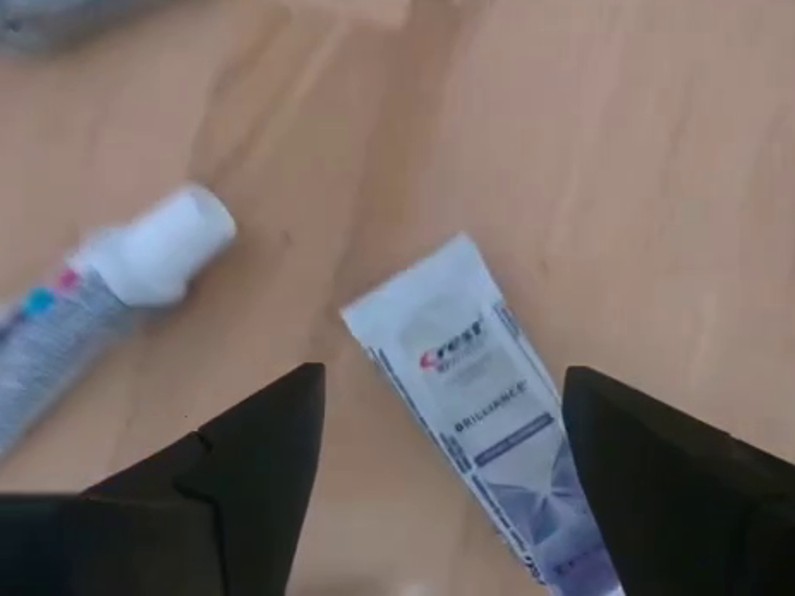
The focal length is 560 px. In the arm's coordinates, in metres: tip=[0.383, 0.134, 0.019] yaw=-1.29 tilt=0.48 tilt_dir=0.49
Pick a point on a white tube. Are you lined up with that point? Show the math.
White tube: at (479, 409)
Where the gripper would land: (457, 379)
Offset right in the picture ≈ 0.004 m
Offset up in the picture ≈ -0.006 m
Picture right, in the arm's axes = (cos(yaw), sin(yaw)) = (cos(-1.29), sin(-1.29)) = (0.277, -0.961)
Picture up, in the arm's axes = (-sin(yaw), cos(yaw)) = (0.961, 0.277)
Move = offset right × picture right + offset up × picture up = 0.004 × (0.277, -0.961) + (-0.006) × (0.961, 0.277) = (-0.005, -0.006) m
Target = tip + move = (0.383, 0.134) + (-0.005, -0.006) = (0.378, 0.128) m
Distance to move = √((-0.005)² + (-0.006)²) = 0.008 m
Lined up (within 0.02 m)? 0.008 < 0.02, so yes
